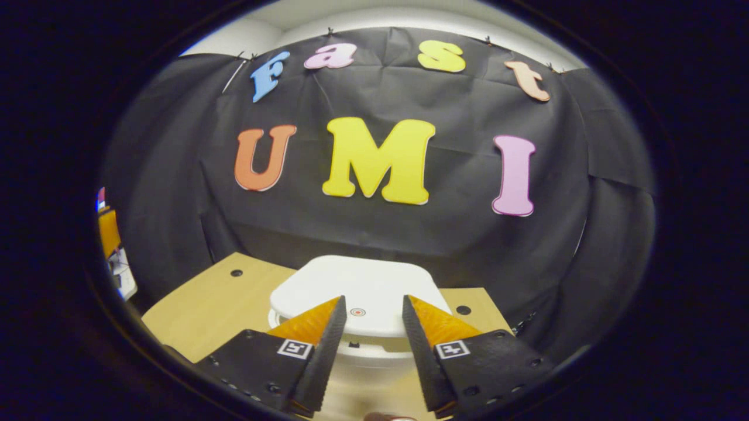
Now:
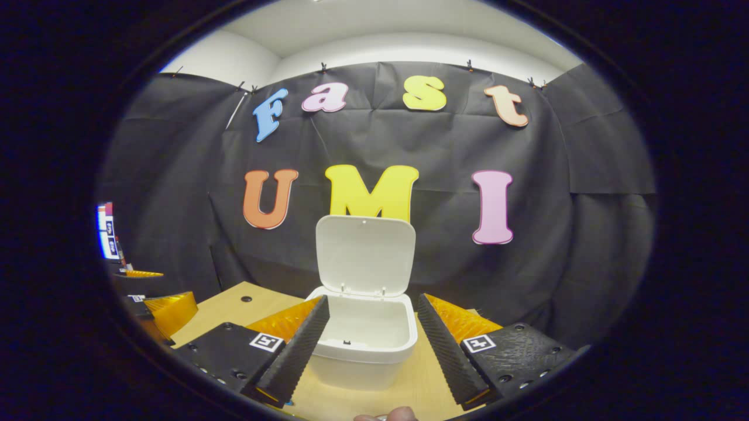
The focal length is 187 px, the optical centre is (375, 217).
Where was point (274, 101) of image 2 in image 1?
[274, 63]
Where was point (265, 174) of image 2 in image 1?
[260, 132]
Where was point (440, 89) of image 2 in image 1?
[458, 54]
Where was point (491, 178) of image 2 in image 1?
[514, 143]
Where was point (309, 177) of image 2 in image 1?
[309, 133]
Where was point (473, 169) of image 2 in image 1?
[494, 133]
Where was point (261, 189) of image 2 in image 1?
[255, 148]
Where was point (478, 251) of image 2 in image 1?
[497, 222]
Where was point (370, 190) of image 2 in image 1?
[378, 145]
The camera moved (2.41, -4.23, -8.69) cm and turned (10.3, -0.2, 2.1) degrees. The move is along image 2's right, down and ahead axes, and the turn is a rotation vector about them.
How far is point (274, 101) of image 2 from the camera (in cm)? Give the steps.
In image 1: (274, 63)
Lens distortion: too large to triangulate
Depth by eye ≈ 73.7 cm
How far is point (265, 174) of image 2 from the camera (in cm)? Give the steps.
In image 1: (260, 132)
Lens distortion: too large to triangulate
Depth by eye ≈ 72.5 cm
